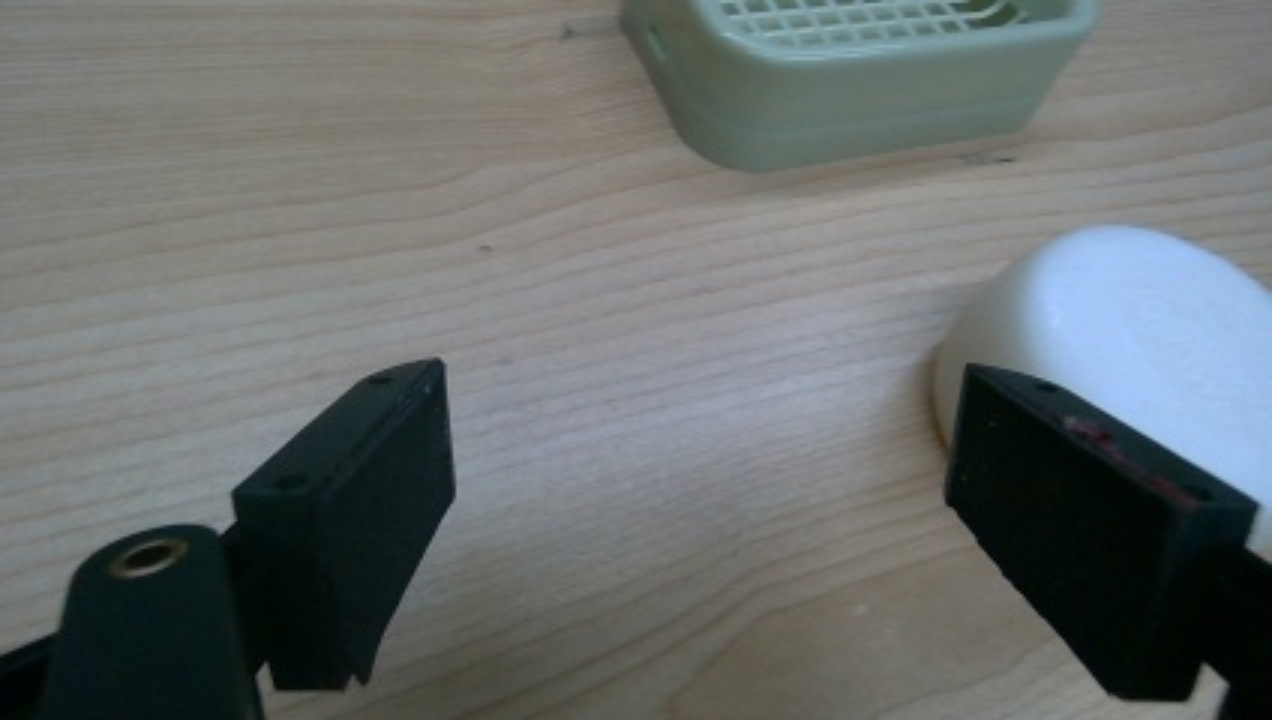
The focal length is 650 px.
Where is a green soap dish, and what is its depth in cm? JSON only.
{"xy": [796, 82], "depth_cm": 15.6}
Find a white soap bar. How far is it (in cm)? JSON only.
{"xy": [1123, 313], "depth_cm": 12.0}
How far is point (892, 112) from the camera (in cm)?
17.4
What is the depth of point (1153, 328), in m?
0.119
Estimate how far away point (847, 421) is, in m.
0.142
